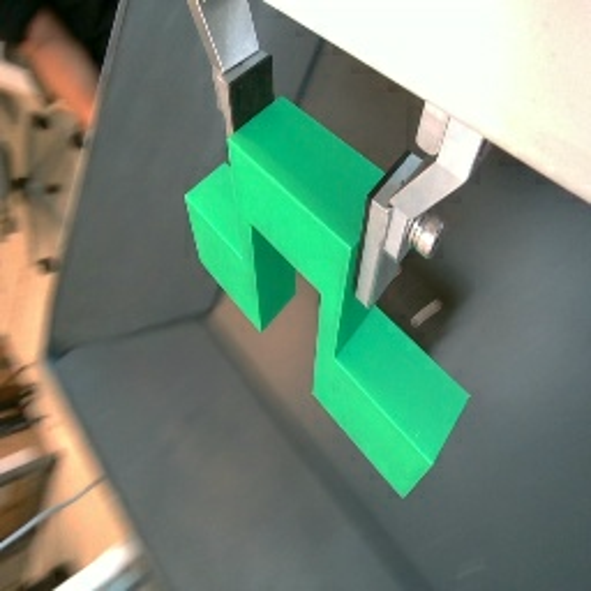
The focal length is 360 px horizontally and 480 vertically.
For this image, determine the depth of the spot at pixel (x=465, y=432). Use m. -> 0.380 m
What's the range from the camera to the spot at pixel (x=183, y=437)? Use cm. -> 47.8 cm
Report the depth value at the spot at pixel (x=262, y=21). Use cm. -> 42.0 cm
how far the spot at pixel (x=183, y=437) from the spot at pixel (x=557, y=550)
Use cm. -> 42.2 cm
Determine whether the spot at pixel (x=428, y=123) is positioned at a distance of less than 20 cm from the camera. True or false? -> True
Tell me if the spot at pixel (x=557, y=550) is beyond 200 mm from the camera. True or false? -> True
